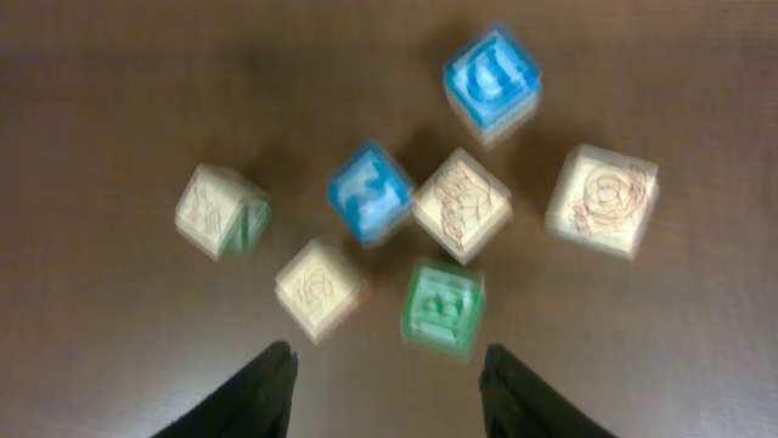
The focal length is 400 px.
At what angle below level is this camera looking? around 76°
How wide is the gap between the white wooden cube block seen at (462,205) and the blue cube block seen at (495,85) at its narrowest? around 1 centimetre
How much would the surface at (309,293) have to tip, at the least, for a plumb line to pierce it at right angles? around 4°
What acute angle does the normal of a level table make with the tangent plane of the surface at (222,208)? around 86°
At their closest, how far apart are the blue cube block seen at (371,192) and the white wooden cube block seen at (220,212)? around 5 centimetres
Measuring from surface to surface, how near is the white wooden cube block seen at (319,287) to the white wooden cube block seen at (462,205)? around 4 centimetres
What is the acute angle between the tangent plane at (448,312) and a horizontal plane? around 2°
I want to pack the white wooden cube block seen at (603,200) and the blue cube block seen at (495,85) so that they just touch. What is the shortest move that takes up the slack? around 3 centimetres
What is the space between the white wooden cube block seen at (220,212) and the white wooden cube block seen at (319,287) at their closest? around 3 centimetres
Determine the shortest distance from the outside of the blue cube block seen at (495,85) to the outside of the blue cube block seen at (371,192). around 3 centimetres
